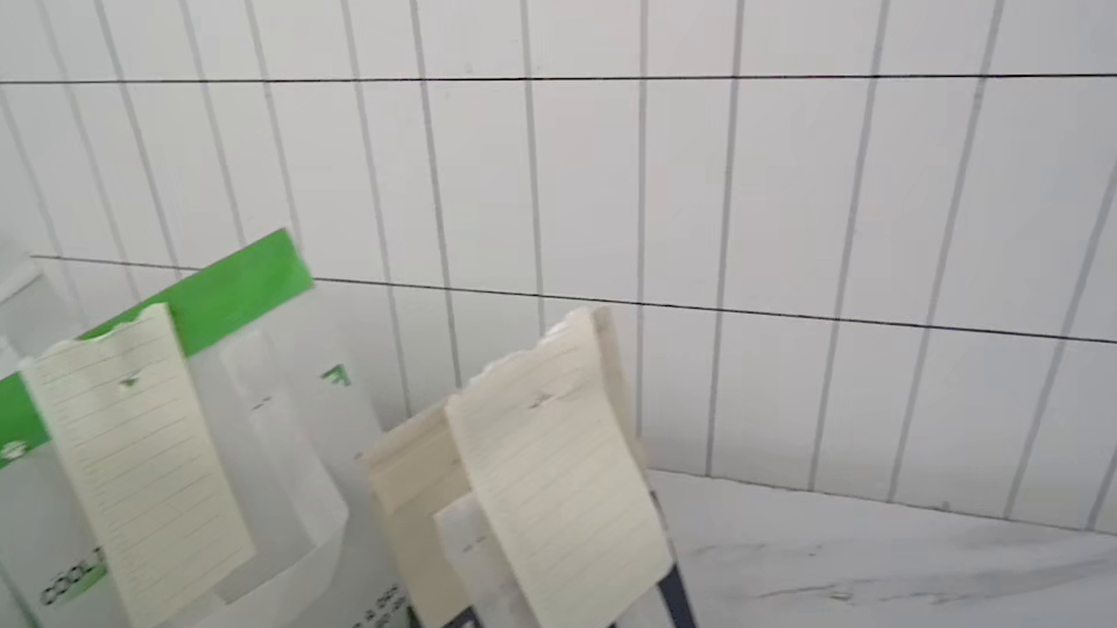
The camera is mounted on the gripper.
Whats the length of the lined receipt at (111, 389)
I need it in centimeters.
12.8 cm

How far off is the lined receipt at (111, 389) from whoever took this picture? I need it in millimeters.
373 mm

